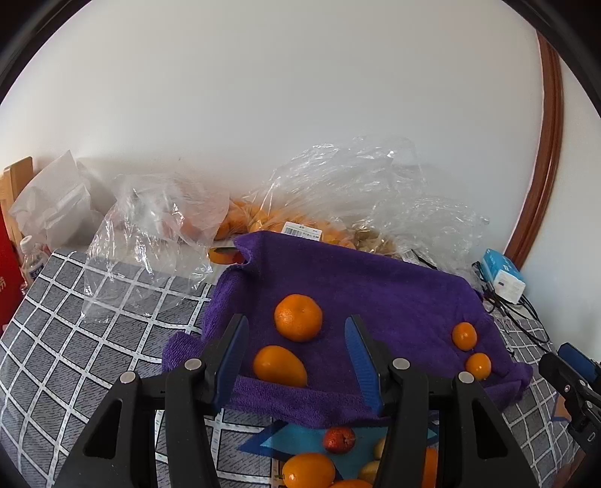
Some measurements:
> How far into the scene is pixel [290, 309], counting from the camera, in m? Tell me briefly.
It's 0.190 m away.
> Looking at this photo, what's the depth of pixel [259, 147], in m? Tell me briefly.
That's 0.362 m.
> whether pixel [355, 263] is farther from the viewer than pixel [115, 366]
yes
> What's the depth to pixel [174, 121], in m? Tell me briefly.
0.324 m.
> distance camera pixel [266, 431]
(Unit: m) Tell me briefly.
Estimated at 0.130 m.
